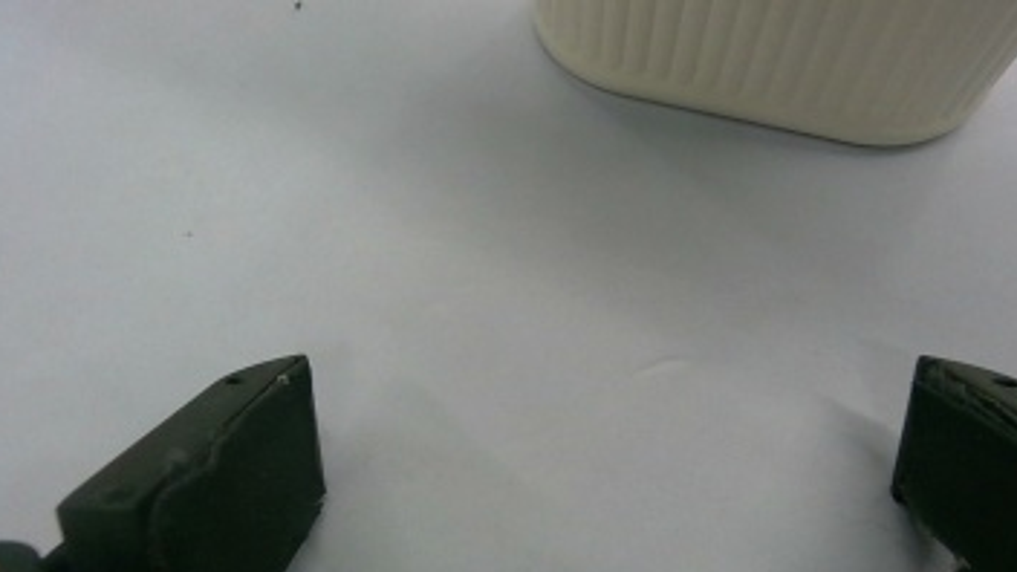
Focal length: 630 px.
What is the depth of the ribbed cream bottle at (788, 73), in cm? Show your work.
Real span ~ 8.0 cm
Edge pixels: (573, 73), (1001, 73)
Apparent span = 1001 - 573 = 428 px
Depth = focal length * real span / apparent span = 630 * 8.0 / 428 = 11.8 cm
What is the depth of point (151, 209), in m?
0.122
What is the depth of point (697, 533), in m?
0.095
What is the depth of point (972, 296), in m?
0.113
